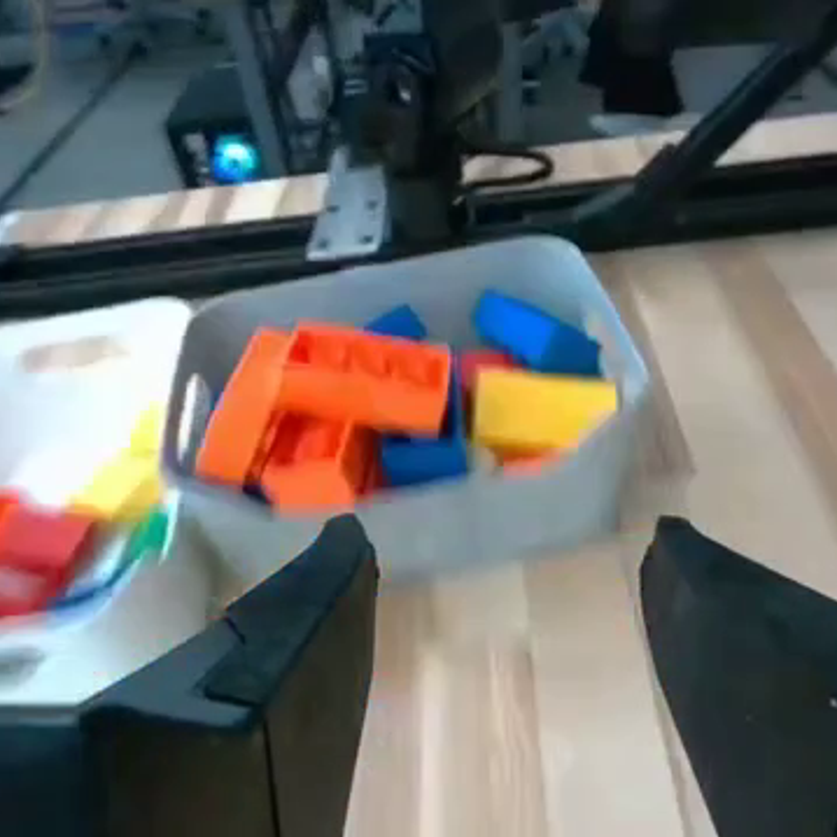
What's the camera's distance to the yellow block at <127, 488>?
around 36.4 centimeters
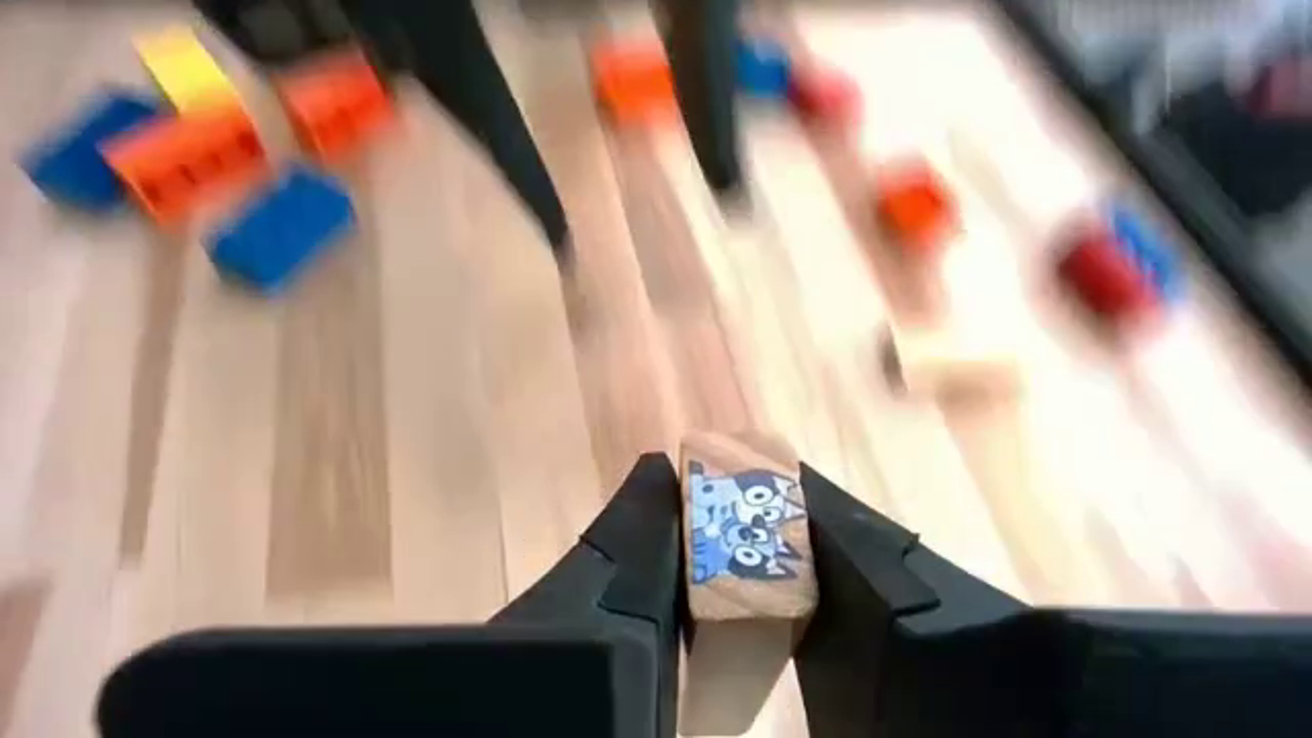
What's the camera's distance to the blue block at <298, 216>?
around 32.3 centimeters
